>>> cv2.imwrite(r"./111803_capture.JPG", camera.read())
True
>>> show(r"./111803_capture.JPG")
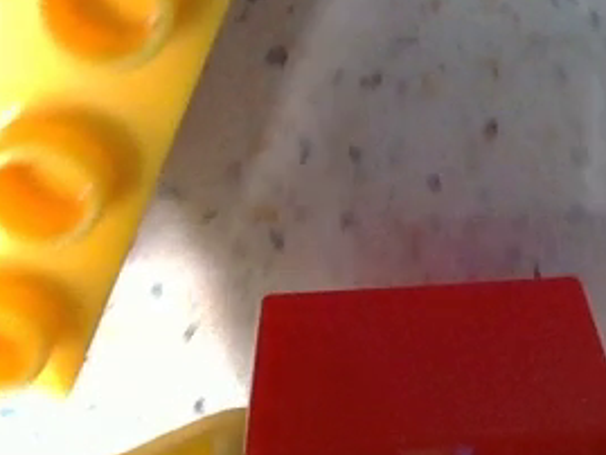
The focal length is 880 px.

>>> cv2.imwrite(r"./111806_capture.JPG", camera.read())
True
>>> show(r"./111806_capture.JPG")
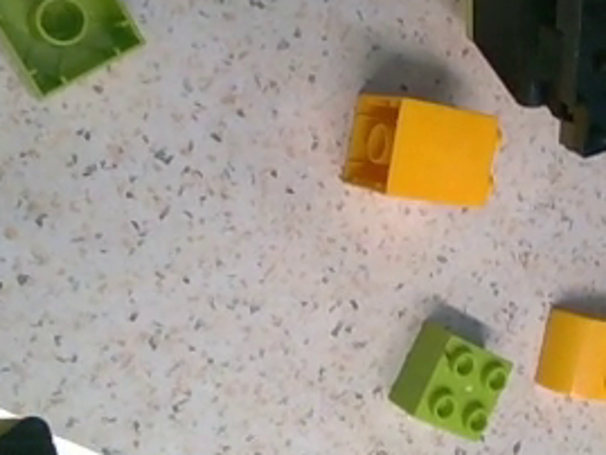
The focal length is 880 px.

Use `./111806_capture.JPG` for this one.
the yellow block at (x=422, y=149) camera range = 276 millimeters
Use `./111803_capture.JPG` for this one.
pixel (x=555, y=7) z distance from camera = 82 millimeters
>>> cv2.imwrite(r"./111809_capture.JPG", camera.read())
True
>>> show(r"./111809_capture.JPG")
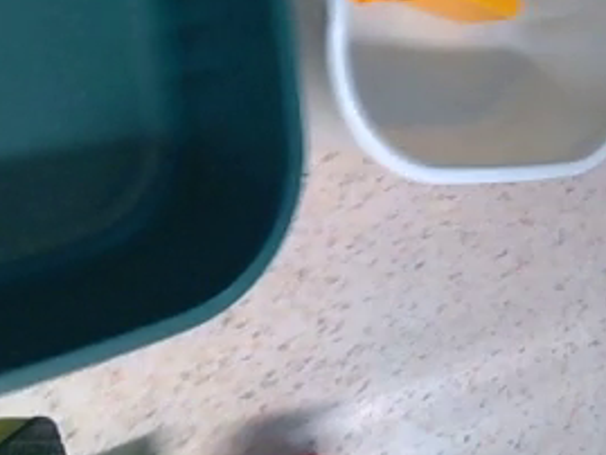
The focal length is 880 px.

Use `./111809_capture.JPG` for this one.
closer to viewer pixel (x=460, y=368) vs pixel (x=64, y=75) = pixel (x=64, y=75)
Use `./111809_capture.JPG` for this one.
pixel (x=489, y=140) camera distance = 377 millimeters
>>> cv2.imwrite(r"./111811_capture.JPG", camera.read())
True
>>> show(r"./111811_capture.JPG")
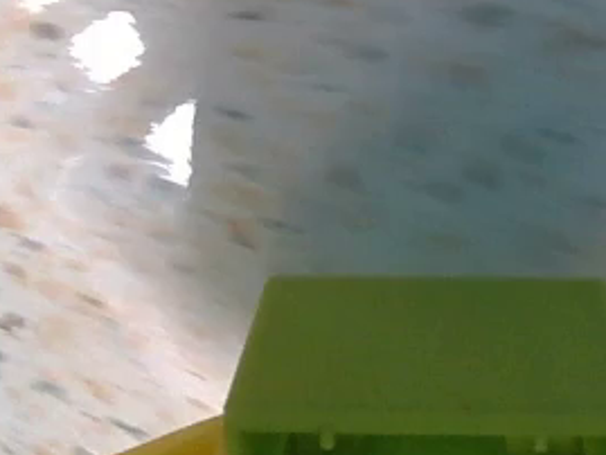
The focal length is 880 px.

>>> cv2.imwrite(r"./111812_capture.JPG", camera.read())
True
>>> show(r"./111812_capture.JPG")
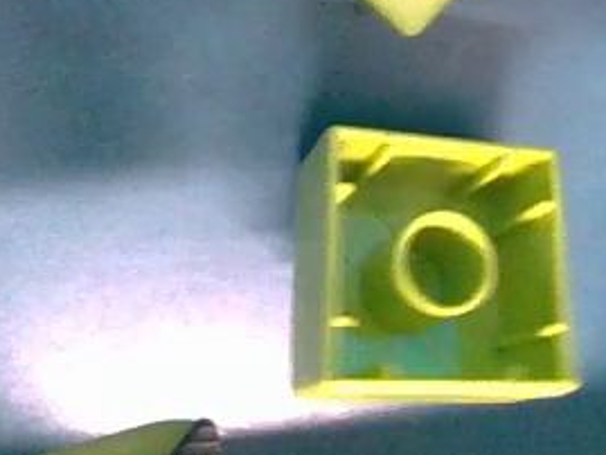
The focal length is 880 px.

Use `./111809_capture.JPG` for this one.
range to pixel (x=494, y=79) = 391 millimeters
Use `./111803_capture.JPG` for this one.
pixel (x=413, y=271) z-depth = 101 millimeters
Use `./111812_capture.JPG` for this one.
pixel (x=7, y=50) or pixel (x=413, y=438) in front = pixel (x=7, y=50)
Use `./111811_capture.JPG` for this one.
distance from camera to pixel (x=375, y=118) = 93 millimeters
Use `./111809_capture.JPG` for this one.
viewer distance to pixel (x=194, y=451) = 329 millimeters
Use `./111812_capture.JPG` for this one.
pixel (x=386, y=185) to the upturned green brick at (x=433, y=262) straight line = 12 millimeters
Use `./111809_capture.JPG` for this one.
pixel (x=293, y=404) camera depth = 352 millimeters
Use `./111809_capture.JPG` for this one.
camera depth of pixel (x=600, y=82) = 363 millimeters
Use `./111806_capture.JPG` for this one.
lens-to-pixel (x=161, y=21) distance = 269 millimeters
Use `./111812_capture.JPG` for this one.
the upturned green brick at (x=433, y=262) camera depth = 120 millimeters
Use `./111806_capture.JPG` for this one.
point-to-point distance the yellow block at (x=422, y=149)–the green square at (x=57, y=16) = 114 millimeters
